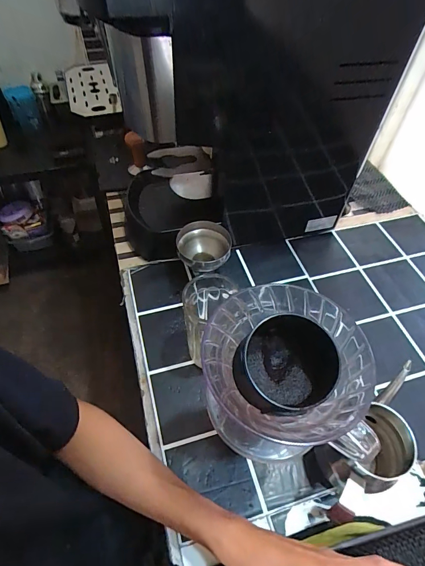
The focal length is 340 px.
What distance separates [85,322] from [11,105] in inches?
37.40

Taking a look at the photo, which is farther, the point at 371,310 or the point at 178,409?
the point at 371,310

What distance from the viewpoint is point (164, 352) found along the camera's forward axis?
491 millimetres

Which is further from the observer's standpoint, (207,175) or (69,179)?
(69,179)

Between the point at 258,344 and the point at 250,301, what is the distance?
3.6cm

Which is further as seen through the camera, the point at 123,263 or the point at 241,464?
the point at 123,263

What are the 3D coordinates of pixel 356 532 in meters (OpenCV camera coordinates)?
(0.155, 0.269, 0.362)

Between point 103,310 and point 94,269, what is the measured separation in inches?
8.53

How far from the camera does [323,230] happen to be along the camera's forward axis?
0.63m

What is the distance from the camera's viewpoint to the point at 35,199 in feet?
4.48

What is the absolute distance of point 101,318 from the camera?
5.518 ft

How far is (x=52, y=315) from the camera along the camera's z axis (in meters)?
1.61

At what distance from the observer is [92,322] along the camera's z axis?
1672mm

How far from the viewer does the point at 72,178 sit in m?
1.31

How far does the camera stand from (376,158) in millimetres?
1964

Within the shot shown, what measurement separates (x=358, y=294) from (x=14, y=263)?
1.47 metres

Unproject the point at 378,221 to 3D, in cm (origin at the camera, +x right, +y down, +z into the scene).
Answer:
(32.8, -12.1, 66.4)

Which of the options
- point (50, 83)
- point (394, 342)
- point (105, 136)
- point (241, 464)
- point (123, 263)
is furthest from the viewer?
point (50, 83)

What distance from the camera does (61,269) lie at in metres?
1.57

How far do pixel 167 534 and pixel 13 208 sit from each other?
1379mm

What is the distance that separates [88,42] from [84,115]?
33.2cm

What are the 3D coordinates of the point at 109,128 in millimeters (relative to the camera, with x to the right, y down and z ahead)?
(-246, -367, 798)

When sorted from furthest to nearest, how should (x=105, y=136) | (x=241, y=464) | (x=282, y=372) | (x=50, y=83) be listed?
(x=50, y=83) > (x=105, y=136) > (x=241, y=464) > (x=282, y=372)
